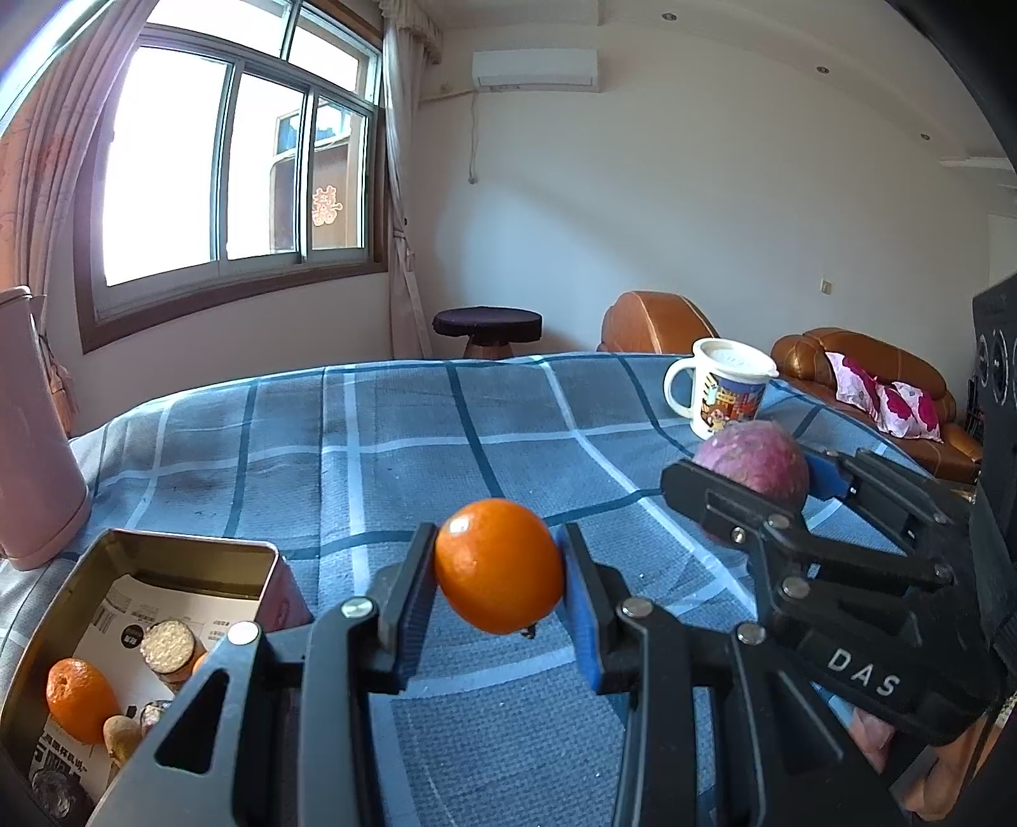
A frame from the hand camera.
### Grasp planning: width of the orange @ (499, 572)? (Unit: cm)
It's about 3.3 cm across.

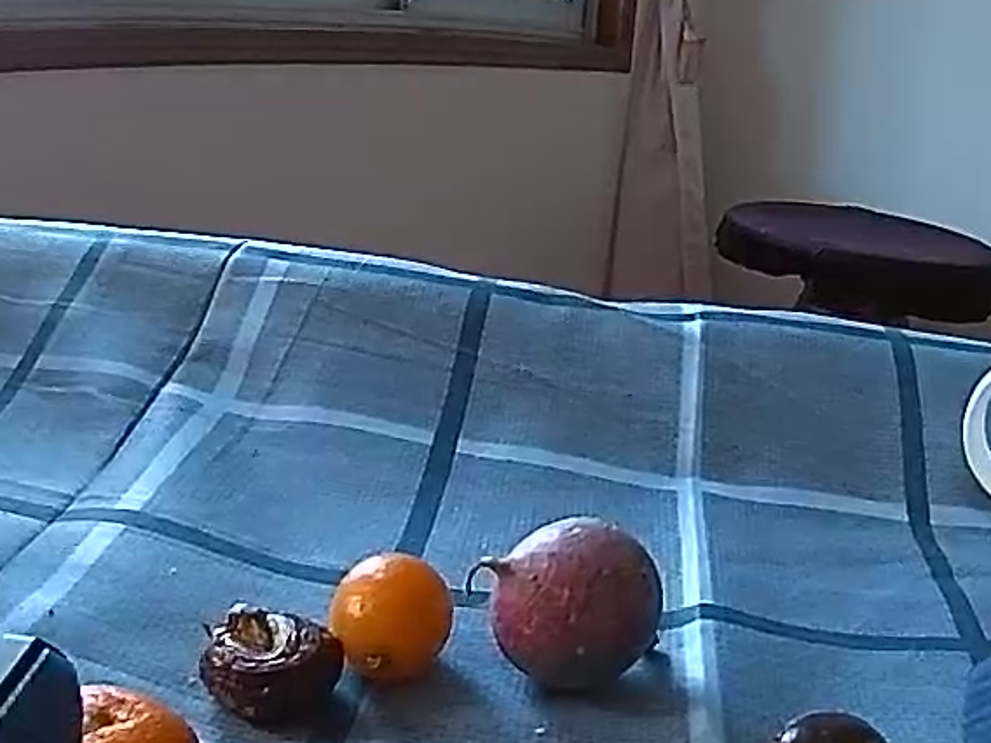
### Grasp planning: width of the purple-red round fruit @ (578, 588)? (Unit: cm)
It's about 5.0 cm across.

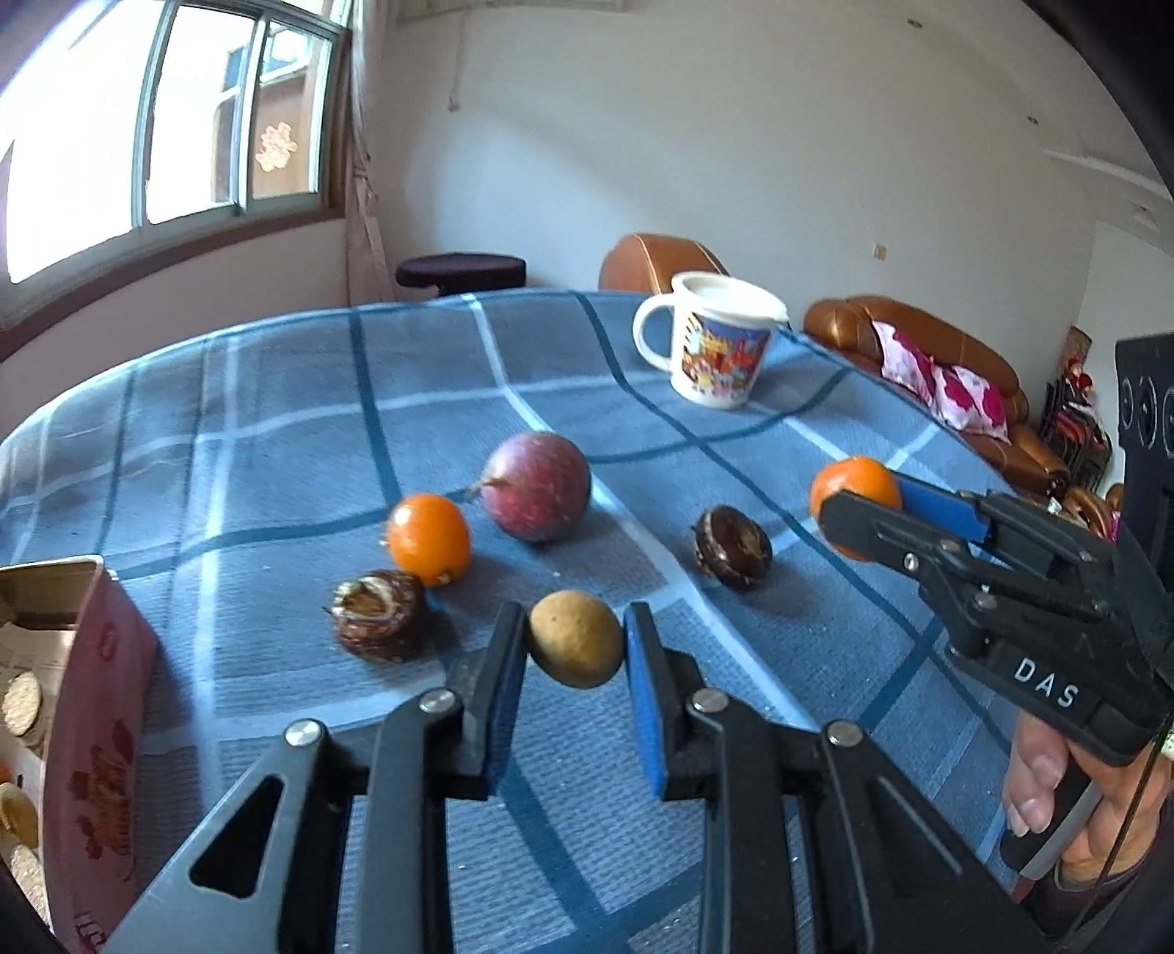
### Grasp planning: width of the purple-red fruit @ (536, 481)? (Unit: cm)
It's about 4.9 cm across.

